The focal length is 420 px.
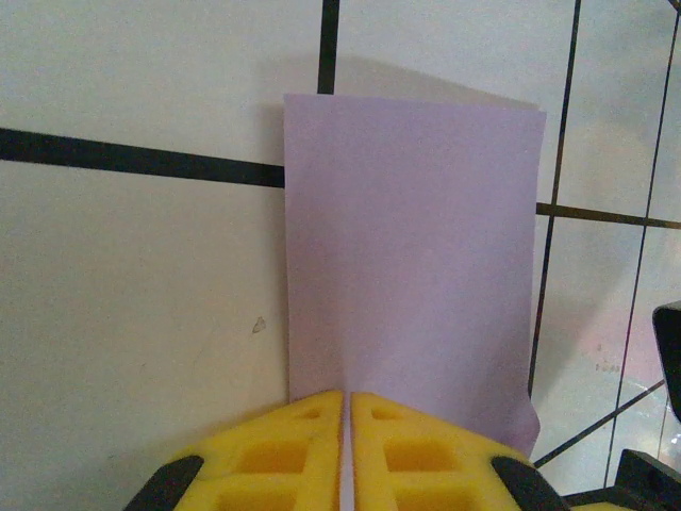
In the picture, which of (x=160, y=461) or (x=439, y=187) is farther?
(x=439, y=187)

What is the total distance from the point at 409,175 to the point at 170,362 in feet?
0.209

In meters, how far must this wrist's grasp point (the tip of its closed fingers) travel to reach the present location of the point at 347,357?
0.012

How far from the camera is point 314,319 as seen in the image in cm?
8.7

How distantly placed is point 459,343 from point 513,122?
0.065 m

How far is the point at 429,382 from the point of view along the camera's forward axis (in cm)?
11.4

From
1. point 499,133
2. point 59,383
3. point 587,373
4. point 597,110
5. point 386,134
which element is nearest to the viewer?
point 59,383

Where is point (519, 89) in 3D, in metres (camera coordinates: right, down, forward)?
(0.053, -0.050, 0.123)

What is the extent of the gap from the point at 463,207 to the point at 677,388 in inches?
3.94

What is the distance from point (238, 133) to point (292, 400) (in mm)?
53

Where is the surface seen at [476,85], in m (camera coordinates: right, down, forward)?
(0.036, -0.045, 0.111)

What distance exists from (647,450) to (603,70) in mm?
245

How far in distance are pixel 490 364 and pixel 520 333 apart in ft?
0.061

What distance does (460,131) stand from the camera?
106mm

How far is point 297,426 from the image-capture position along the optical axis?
0.074m

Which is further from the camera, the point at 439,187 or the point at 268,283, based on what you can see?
the point at 439,187

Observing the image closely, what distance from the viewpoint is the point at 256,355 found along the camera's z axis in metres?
0.080

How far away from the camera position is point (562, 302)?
6.32 inches

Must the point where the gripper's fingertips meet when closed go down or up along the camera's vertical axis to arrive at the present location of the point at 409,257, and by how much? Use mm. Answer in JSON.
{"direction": "up", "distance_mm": 34}

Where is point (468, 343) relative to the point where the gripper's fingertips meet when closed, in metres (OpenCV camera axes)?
(0.037, -0.009, 0.029)

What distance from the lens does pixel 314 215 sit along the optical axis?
0.083 meters

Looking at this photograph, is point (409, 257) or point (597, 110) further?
point (597, 110)

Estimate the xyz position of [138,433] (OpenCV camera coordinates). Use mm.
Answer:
(-33, 29, 68)

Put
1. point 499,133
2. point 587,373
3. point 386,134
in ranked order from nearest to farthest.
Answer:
point 386,134 → point 499,133 → point 587,373

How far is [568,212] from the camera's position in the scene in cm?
15.3

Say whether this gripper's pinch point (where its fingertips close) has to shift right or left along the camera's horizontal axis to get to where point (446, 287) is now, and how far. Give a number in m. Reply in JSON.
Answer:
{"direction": "right", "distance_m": 0.027}

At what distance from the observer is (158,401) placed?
2.74 inches
